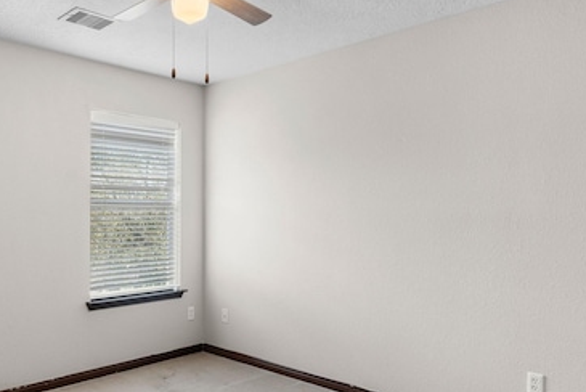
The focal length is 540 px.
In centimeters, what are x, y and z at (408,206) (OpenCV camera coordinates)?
(72, 7, 363)

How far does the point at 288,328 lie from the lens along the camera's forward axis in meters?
4.23

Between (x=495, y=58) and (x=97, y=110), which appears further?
(x=97, y=110)

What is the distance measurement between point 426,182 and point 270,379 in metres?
1.86

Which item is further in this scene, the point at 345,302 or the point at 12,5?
the point at 345,302

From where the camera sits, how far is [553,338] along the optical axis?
3.06m

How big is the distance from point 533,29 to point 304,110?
1.58 metres

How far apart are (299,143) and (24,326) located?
242 centimetres

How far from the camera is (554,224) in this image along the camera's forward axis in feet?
10.1

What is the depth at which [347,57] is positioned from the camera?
12.9ft

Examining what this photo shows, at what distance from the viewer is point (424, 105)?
3.57 metres

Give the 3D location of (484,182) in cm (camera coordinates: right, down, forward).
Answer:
(108, -7, 333)

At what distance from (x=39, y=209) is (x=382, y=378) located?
8.71 feet

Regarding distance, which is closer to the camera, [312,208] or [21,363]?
[21,363]

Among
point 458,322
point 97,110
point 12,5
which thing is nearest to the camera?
point 12,5

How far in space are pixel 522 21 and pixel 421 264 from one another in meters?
1.49

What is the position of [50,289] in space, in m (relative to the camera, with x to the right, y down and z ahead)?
(-1.76, 0.68, 3.66)

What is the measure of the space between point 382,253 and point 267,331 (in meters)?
1.26

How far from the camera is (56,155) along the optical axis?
12.3 ft

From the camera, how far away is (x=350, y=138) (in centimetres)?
391

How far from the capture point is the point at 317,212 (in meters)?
4.09

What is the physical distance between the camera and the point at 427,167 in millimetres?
3553

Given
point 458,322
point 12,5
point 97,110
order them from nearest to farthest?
point 12,5
point 458,322
point 97,110
